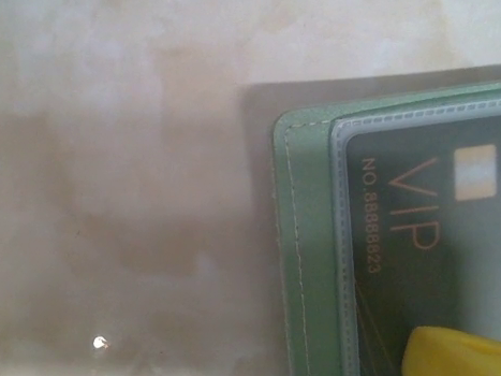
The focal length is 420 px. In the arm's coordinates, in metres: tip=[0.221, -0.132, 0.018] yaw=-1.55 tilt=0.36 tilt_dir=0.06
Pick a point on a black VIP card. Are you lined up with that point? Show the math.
Black VIP card: at (447, 207)
Where the gripper would land: (197, 327)
Error right in the picture ≈ 0.052 m
Error up in the picture ≈ 0.032 m
Picture right, in the arm's axes = (cos(yaw), sin(yaw)) = (cos(-1.55), sin(-1.55)) = (0.021, -1.000)
Picture up, in the arm's axes = (-sin(yaw), cos(yaw)) = (1.000, 0.021)
Move = error right × picture right + error up × picture up = 0.052 × (0.021, -1.000) + 0.032 × (1.000, 0.021) = (0.033, -0.051) m
Target = tip + move = (0.221, -0.132) + (0.033, -0.051) = (0.254, -0.183) m
Distance to move = √(0.033² + (-0.051)²) = 0.061 m
Lined up (within 0.02 m)? 0.061 ≥ 0.02, so no
